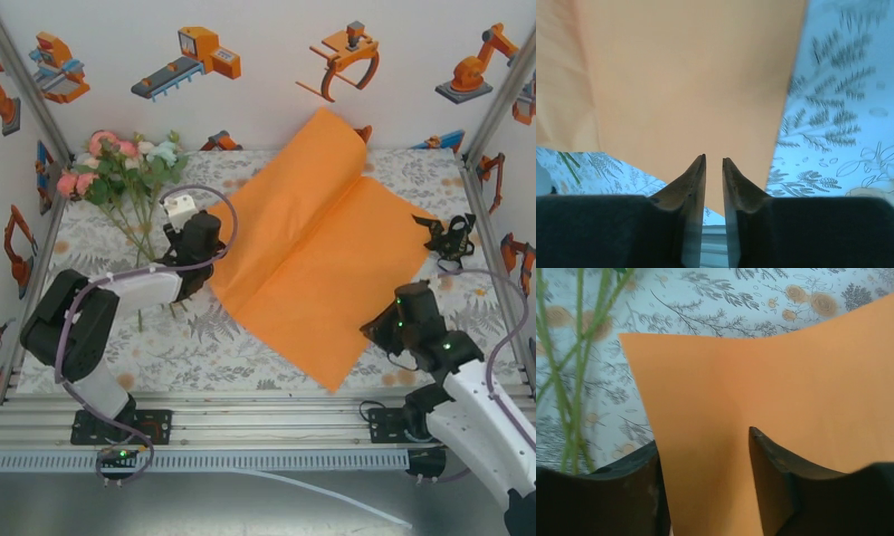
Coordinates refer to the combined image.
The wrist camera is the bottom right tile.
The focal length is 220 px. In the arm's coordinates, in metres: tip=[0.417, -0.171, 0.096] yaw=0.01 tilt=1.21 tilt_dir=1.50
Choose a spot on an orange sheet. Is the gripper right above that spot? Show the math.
Orange sheet: at (759, 380)
Going straight down, the gripper lands at: (698, 445)
Gap right in the picture ≈ 0.059 m
Gap up in the picture ≈ 0.066 m
Picture right, in the arm's axes = (cos(yaw), sin(yaw)) = (cos(0.01), sin(0.01)) = (1.000, 0.010)
Picture up, in the arm's axes = (-sin(yaw), cos(yaw)) = (-0.010, 1.000)
Move = gap right × picture right + gap up × picture up = 0.059 × (1.000, 0.010) + 0.066 × (-0.010, 1.000) = (0.058, 0.067) m
New position = tip + move = (0.417, -0.171) + (0.058, 0.067) = (0.475, -0.104) m
Length of the move = √(0.058² + 0.067²) = 0.089 m
Lined up (within 0.02 m)? 0.089 ≥ 0.02, so no
